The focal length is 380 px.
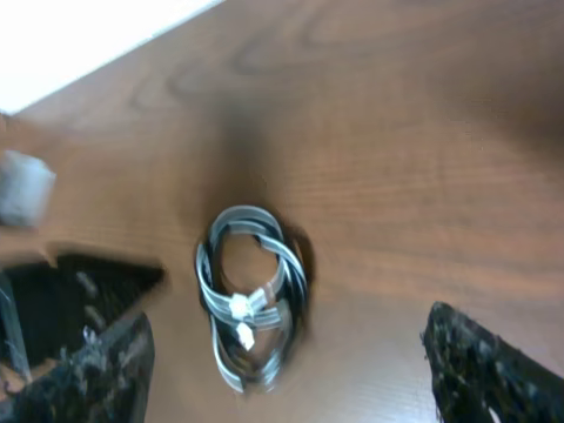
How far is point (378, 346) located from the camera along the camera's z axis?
0.27 m

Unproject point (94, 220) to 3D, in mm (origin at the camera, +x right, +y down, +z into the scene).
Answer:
(-263, 12, 532)

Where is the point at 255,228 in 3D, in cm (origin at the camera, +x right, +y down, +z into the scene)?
(-2.3, 1.5, 33.7)

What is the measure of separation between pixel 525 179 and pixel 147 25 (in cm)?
49.7

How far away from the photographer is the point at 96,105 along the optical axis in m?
0.60

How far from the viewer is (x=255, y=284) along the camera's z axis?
0.34 meters

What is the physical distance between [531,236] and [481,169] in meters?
0.05

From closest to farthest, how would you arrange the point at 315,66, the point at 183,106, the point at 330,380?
1. the point at 330,380
2. the point at 315,66
3. the point at 183,106

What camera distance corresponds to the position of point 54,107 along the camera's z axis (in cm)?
69.8

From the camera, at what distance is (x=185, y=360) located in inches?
14.87

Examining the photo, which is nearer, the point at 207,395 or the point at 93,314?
the point at 93,314

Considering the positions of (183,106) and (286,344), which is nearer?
(286,344)

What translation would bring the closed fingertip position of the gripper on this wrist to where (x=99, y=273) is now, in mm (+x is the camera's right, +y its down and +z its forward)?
(-111, 3, 138)

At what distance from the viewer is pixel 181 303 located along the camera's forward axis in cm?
39.6

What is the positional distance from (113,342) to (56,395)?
1.9 centimetres

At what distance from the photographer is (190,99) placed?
1.495 ft

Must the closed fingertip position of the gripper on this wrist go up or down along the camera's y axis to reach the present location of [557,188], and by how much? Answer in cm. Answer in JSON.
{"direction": "up", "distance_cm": 4.8}

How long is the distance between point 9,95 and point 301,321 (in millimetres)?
795

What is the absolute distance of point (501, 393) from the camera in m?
0.07

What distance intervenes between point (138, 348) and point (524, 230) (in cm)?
23.2

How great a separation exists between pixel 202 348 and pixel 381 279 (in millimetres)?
192

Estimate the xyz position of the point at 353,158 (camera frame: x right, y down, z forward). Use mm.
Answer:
(58, -44, 312)

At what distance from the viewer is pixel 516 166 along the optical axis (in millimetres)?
242

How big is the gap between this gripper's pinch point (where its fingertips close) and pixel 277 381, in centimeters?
24.2

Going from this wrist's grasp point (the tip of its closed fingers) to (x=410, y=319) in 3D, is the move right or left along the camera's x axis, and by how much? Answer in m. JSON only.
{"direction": "right", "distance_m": 0.089}

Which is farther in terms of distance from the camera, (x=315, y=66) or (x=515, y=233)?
(x=315, y=66)

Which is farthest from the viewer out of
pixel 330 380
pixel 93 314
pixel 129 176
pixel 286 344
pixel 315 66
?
pixel 129 176
